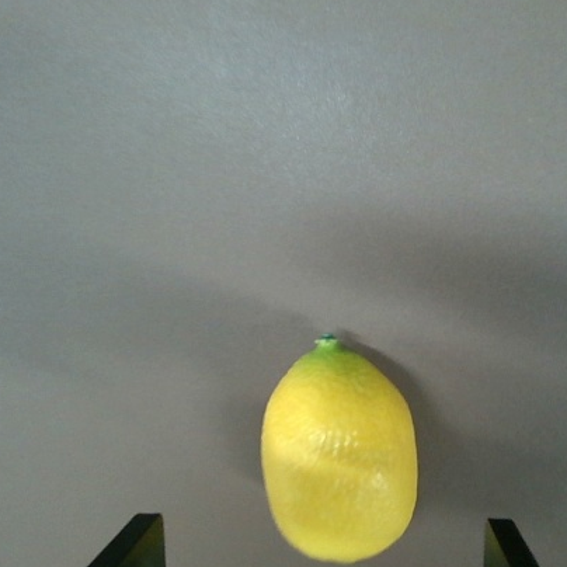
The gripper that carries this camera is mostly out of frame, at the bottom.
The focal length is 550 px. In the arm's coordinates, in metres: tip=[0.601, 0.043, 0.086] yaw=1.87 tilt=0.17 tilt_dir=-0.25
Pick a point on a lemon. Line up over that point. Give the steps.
Lemon: pixel (338, 451)
Spot straight below the gripper: (338, 492)
Error right in the picture ~ 0.000 m
Error up in the picture ~ 0.015 m
Picture right, in the arm's axes = (cos(yaw), sin(yaw)) = (cos(1.87), sin(1.87)) = (-0.295, 0.956)
Picture up, in the arm's axes = (-sin(yaw), cos(yaw)) = (-0.956, -0.295)
Move = error right * picture right + error up * picture up = 0.000 * (-0.295, 0.956) + 0.015 * (-0.956, -0.295) = (-0.014, -0.004) m
New position = tip + move = (0.601, 0.043) + (-0.014, -0.004) = (0.587, 0.039) m
Length of the move = sqrt((-0.014)**2 + (-0.004)**2) = 0.015 m
Lined up to begin with (within 0.02 m)? 0.015 < 0.02, so yes
